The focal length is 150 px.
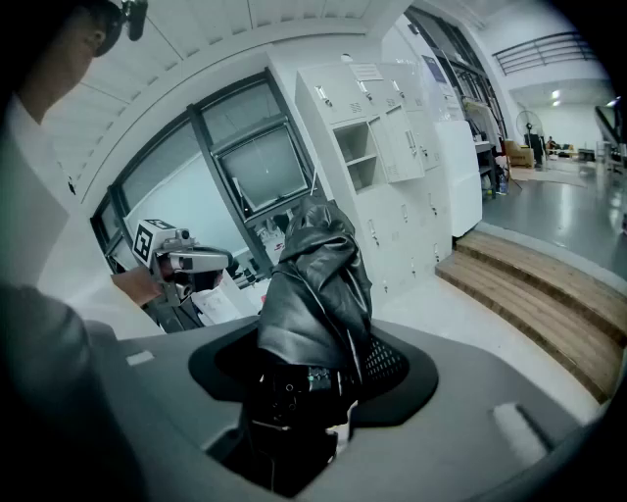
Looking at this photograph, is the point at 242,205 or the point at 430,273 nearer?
the point at 430,273

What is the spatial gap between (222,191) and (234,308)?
113.5 cm

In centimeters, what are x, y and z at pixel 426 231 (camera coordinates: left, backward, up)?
(-91.3, -103.3, 12.6)

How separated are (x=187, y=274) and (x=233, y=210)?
1392 mm

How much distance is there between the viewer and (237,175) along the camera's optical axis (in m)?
1.49

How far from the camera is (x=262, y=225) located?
170.5 cm

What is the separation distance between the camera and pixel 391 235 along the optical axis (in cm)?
99.0

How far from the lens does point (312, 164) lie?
1.40 meters

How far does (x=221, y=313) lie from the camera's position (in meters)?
1.10

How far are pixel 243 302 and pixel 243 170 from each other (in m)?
1.41

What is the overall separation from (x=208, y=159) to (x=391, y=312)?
88.17 inches

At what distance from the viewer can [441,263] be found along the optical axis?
3.745 feet

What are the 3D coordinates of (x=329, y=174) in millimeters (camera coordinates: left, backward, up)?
(-117, -1069, 565)

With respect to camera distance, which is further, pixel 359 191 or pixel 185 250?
pixel 359 191

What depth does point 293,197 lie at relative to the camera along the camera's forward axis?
1.50 metres

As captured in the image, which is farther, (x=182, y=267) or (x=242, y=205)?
(x=242, y=205)

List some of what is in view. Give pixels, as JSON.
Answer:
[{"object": "umbrella", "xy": [313, 285]}]

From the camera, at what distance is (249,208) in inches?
67.78
